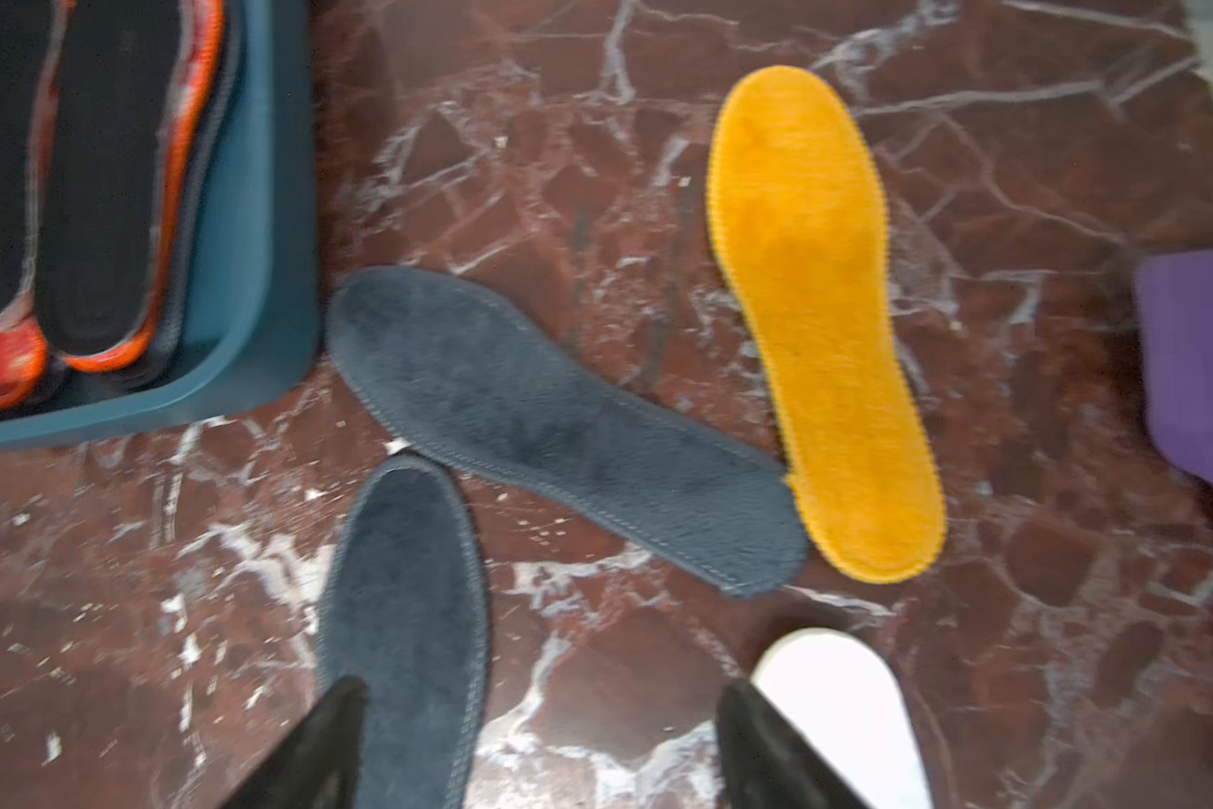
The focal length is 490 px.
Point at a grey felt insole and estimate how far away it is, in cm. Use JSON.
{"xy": [445, 358], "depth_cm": 24.9}
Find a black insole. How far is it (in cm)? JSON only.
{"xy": [93, 289], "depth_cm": 24.6}
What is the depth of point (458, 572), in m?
0.230
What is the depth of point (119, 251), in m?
0.247
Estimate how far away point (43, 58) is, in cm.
27.2
